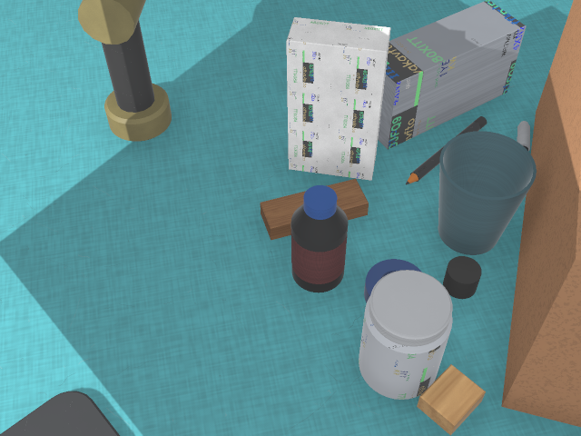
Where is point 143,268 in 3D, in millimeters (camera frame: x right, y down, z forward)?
(-150, 52, 732)

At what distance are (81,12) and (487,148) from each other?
0.43 metres

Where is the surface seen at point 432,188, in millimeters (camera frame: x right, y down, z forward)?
(158, -33, 797)

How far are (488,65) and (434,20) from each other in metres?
0.19

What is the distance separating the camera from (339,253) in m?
0.68

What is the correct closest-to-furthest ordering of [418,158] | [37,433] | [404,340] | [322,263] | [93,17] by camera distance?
1. [404,340]
2. [37,433]
3. [322,263]
4. [93,17]
5. [418,158]

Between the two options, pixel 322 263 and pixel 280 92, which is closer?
pixel 322 263

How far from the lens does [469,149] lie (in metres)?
0.72

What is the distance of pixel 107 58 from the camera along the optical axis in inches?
30.71

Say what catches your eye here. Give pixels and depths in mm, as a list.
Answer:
- block [450, 399]: 613 mm
- box [335, 95]: 721 mm

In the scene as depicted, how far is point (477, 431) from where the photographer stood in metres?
0.62

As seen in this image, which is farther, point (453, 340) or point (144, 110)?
point (144, 110)

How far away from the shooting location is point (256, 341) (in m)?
0.68

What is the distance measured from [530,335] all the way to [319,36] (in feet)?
1.09

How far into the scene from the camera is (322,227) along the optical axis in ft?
2.12

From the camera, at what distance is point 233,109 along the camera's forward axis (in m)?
0.88

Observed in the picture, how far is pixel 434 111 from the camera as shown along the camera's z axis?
836mm

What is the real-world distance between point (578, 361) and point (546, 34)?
572 mm
